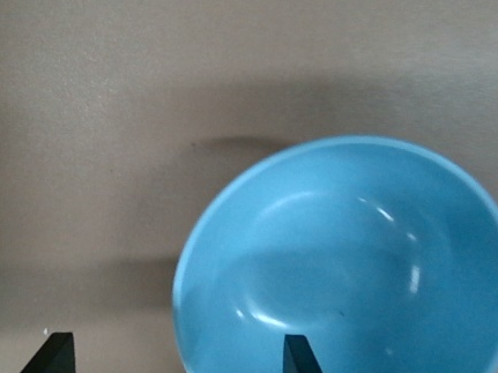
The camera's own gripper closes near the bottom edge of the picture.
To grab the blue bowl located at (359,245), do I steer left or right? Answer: Right, I think.
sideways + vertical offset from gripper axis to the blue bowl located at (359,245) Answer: Move the gripper 8.4 cm right and 3.5 cm up.
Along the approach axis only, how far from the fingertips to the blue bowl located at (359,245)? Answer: 5.4 cm in the pointing direction.
